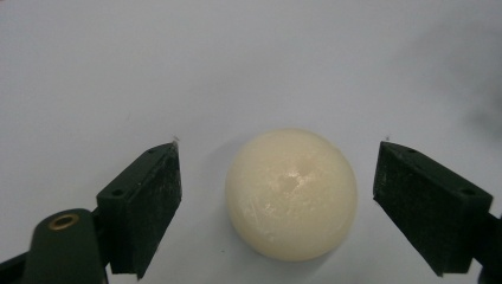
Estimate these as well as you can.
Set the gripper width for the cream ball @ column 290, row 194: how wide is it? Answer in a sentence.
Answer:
The cream ball @ column 290, row 194 is approximately 6.2 centimeters in width.
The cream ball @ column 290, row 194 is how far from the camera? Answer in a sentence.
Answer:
In camera coordinates, the cream ball @ column 290, row 194 has a depth of 11.8 centimeters.
